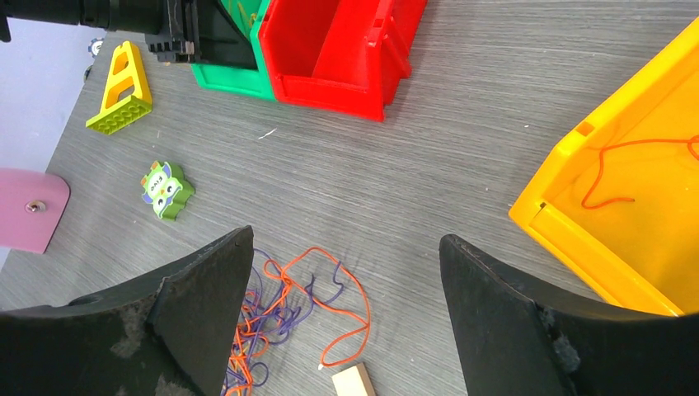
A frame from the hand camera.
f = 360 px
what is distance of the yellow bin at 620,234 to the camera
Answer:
0.236 metres.
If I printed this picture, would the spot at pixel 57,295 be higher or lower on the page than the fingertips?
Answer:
Lower.
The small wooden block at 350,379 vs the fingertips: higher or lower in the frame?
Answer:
Lower.
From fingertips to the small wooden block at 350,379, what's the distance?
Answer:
0.179 metres.
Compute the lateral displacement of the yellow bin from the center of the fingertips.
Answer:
Right 0.182 metres.
